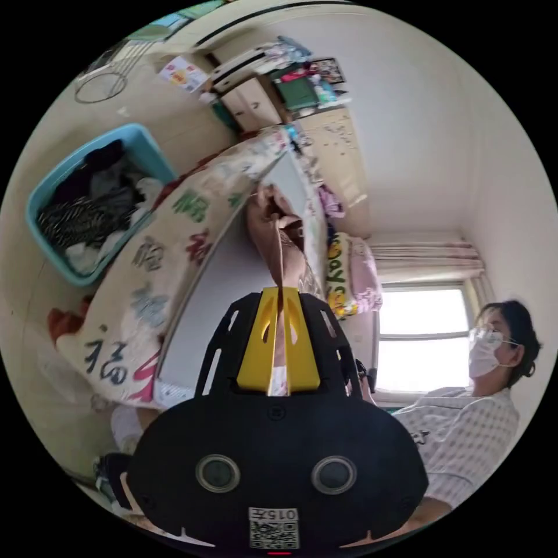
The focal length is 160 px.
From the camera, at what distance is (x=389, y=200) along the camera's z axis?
197.4cm

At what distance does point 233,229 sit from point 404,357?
250.4cm

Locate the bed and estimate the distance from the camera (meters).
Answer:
(145, 279), 0.292 meters

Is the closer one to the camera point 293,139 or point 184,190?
point 184,190

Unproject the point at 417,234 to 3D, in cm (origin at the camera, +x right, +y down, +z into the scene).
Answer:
(236.0, -87.3, 216.4)

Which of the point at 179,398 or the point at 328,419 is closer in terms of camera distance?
the point at 328,419

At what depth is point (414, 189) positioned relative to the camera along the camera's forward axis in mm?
1655

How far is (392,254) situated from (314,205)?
1.600 meters

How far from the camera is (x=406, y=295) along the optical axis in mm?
2139

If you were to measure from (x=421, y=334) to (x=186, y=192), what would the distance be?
284.3 centimetres

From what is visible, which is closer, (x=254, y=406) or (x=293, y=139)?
(x=254, y=406)

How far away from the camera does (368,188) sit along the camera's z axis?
6.305 ft

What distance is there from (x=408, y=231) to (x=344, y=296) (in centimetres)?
197.3

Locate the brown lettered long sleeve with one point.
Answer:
[285, 244]

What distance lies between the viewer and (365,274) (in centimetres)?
164.0

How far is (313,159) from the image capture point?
1.511 m

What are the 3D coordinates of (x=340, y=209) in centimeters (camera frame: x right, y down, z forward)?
(83.8, -107.0, 209.3)

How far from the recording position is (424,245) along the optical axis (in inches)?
79.74

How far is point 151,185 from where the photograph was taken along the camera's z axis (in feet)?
1.674
